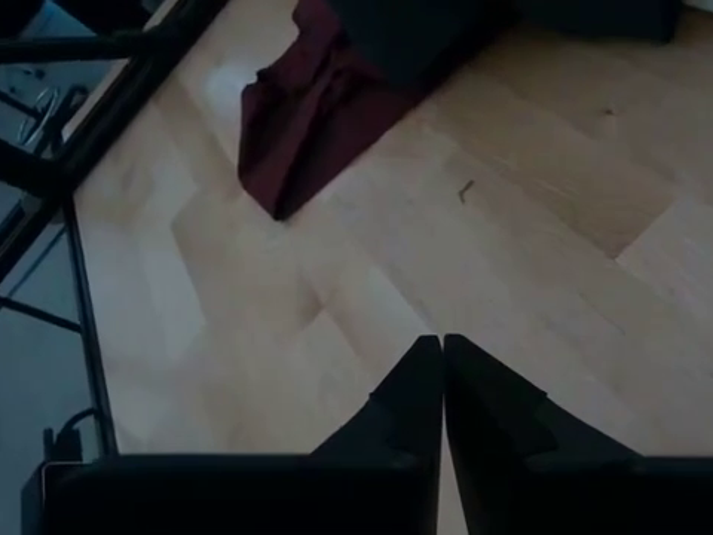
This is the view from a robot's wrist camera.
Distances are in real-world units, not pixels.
Going straight from the spot at (x=192, y=430) to the spot at (x=181, y=294) covers one hundred seventeen millimetres.
In this image, the depth of the spot at (x=192, y=430) is roughly three hundred forty millimetres.
The spot at (x=219, y=287) sits three hundred eighty-two millimetres from the camera.
